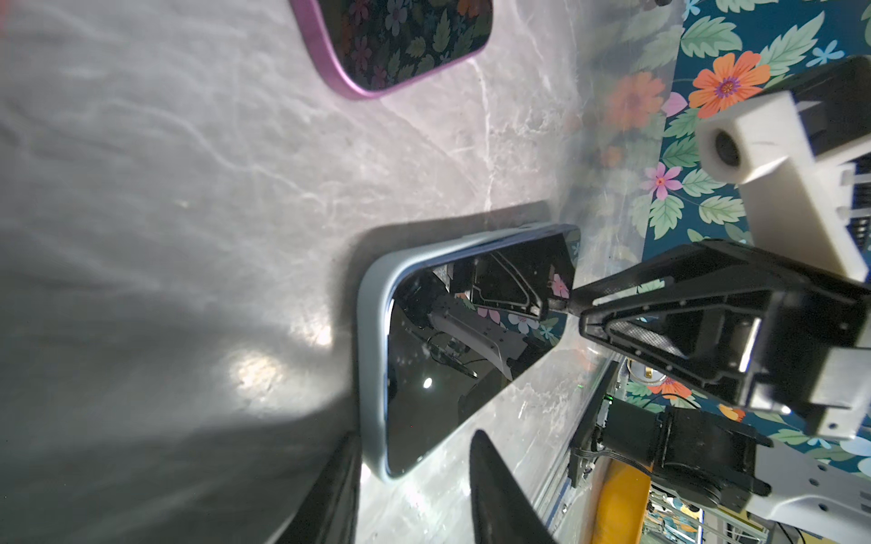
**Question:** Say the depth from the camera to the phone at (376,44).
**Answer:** It's roughly 0.074 meters from the lens.

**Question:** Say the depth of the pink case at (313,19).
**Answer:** It's roughly 0.063 meters from the lens.

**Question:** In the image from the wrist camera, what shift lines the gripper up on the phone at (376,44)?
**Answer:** Jog 0.009 meters to the left and 0.102 meters up.

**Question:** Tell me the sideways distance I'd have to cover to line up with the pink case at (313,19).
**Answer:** Maybe 0.021 meters to the left.

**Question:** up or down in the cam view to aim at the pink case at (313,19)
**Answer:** Up, as the camera sees it.

